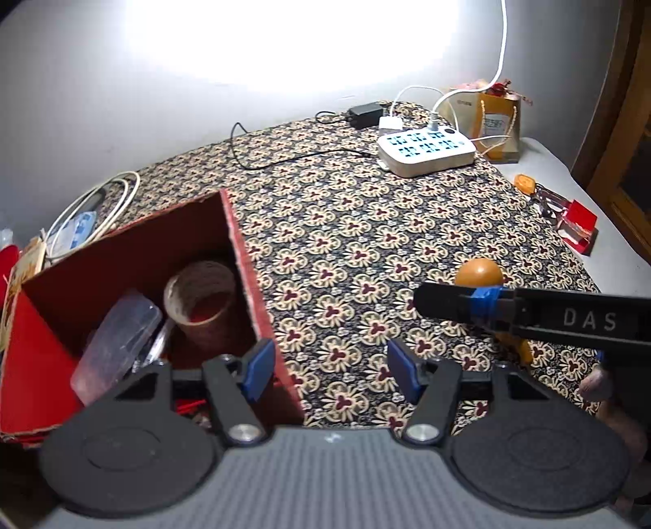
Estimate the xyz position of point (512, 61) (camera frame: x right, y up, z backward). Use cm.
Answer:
(50.4, 59.5, -59.7)

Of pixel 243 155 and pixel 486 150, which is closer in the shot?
pixel 243 155

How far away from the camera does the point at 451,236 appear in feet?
1.241

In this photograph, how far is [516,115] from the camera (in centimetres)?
58.8

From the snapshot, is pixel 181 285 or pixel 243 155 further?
pixel 243 155

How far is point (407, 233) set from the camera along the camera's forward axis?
384mm

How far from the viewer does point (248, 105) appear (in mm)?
544

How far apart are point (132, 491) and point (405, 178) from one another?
1.569 feet

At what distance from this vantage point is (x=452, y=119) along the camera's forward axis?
0.584m

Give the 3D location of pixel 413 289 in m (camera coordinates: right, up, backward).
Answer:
(0.086, -0.021, -0.332)

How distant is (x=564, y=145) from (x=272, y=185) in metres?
1.221

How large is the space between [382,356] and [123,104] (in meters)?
0.649

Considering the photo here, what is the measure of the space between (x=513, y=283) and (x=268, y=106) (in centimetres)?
56.0

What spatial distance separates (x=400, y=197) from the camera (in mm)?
430

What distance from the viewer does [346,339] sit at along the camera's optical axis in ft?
0.987

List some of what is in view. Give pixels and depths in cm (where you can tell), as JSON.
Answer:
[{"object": "white power strip", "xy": [427, 153], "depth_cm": 44.3}, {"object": "worktop", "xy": [366, 228], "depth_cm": 39.1}, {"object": "clear plastic case", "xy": [118, 340]}, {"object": "yellow paper bag", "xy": [494, 122], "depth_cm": 58.7}, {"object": "red box", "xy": [244, 261]}]

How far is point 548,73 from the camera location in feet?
2.098

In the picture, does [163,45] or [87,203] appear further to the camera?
[87,203]
